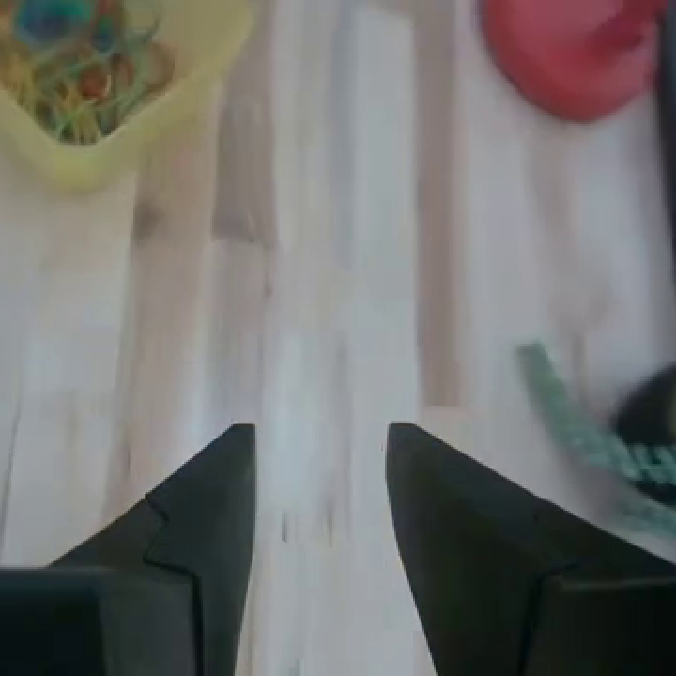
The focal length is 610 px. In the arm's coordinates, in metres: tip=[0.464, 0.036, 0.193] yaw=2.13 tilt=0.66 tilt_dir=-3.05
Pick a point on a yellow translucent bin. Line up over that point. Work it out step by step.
Yellow translucent bin: at (222, 34)
Spot straight below the gripper: (147, 465)
Error right in the image ≈ 0.031 m
Error up in the image ≈ 0.252 m
Image right, in the arm's axes = (cos(yaw), sin(yaw)) = (cos(2.13), sin(2.13)) = (-0.531, 0.848)
Image up, in the arm's axes = (-sin(yaw), cos(yaw)) = (-0.848, -0.531)
Move = error right × image right + error up × image up = 0.031 × (-0.531, 0.848) + 0.252 × (-0.848, -0.531) = (-0.230, -0.108) m
New position = tip + move = (0.464, 0.036) + (-0.230, -0.108) = (0.234, -0.072) m
Distance to move = √((-0.230)² + (-0.108)²) = 0.254 m
Lined up already (within 0.02 m)? 0.254 ≥ 0.02, so no
